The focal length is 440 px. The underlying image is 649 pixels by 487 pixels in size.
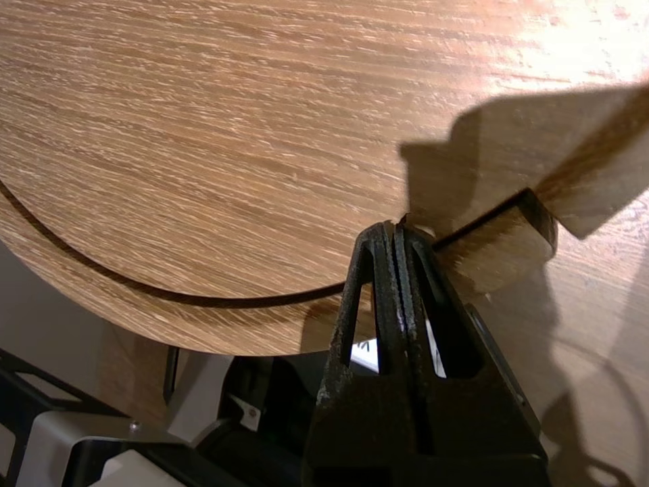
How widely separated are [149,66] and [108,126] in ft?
0.104

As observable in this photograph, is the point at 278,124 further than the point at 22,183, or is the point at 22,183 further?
the point at 22,183

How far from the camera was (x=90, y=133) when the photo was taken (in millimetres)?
185

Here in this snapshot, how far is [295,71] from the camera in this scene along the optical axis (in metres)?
0.138

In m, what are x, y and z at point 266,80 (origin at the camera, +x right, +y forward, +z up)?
(-0.019, 0.144, 0.053)

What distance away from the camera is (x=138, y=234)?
0.178 metres

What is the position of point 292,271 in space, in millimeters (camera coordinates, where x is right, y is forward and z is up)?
(-10, 147, -10)

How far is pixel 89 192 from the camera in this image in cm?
18.8

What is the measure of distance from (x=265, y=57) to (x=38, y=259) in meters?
0.145

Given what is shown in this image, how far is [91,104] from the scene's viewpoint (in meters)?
0.183

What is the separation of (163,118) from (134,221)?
4.3 cm

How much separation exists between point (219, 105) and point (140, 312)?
3.46 inches

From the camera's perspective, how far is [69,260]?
0.196m

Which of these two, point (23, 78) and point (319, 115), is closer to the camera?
point (319, 115)

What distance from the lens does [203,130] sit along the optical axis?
0.160 metres

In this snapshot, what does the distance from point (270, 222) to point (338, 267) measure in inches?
1.19

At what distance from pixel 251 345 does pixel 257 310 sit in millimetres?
13

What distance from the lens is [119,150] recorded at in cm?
17.9

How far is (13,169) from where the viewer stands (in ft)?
0.694

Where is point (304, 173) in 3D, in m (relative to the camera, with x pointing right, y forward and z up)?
(-0.006, 0.141, 0.022)
